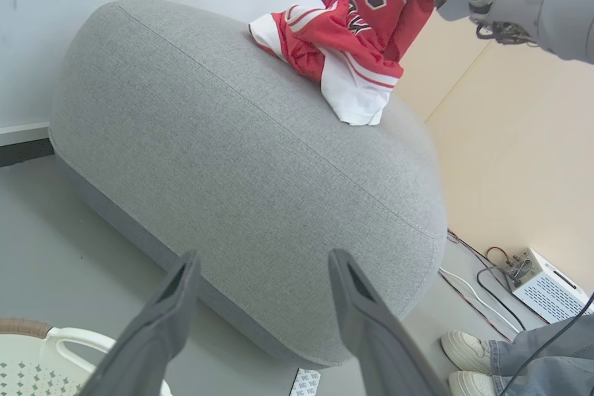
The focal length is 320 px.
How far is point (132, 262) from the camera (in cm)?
50.2
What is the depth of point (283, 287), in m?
0.38
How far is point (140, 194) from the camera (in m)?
0.41
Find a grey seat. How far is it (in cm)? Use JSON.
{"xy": [247, 165], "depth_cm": 35.2}
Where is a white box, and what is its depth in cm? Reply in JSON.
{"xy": [546, 286], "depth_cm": 119.2}
